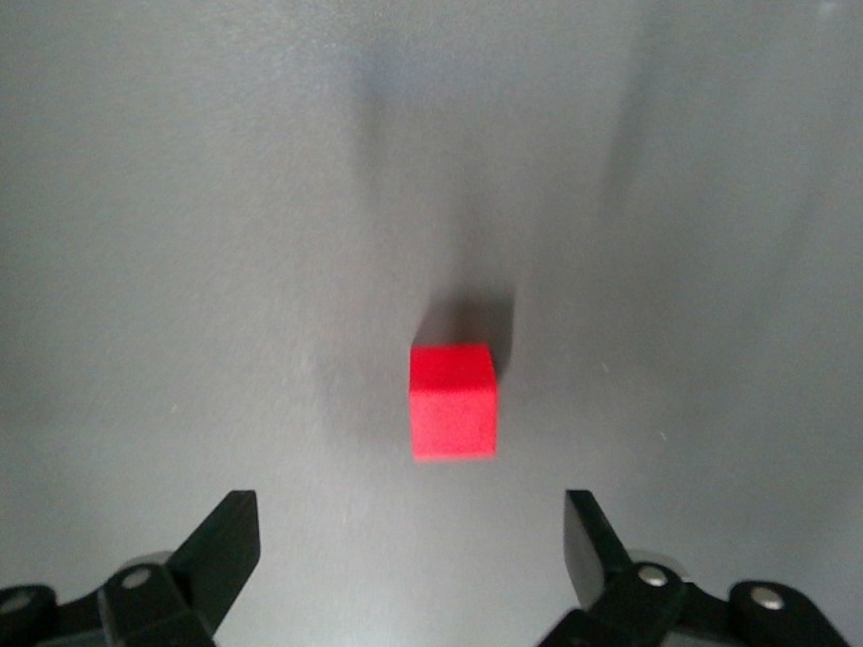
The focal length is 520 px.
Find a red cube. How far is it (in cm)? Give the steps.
Pixel: (453, 383)
Opposite edges: (451, 346), (455, 459)
Apparent size = √((455 − 451)² + (459 − 346)²) = 113 px
Physical size ≈ 4.9 cm
Distance from the camera = focal length × physical size ÷ apparent size = 520 × 4.9 ÷ 113 = 22.5 cm
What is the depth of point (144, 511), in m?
0.276
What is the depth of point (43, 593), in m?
0.100
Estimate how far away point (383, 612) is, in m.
0.323
